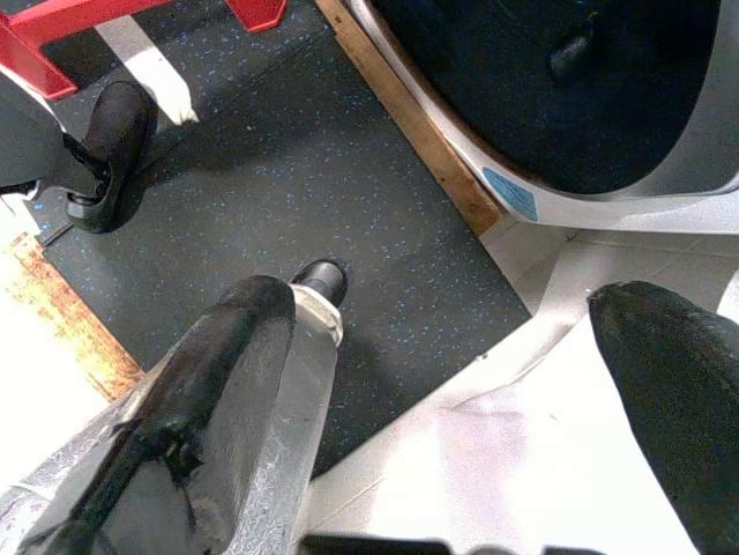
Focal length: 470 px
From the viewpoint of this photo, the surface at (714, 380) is 67 millimeters away.
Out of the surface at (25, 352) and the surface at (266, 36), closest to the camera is the surface at (266, 36).
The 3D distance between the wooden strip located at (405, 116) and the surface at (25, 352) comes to 656 millimeters.
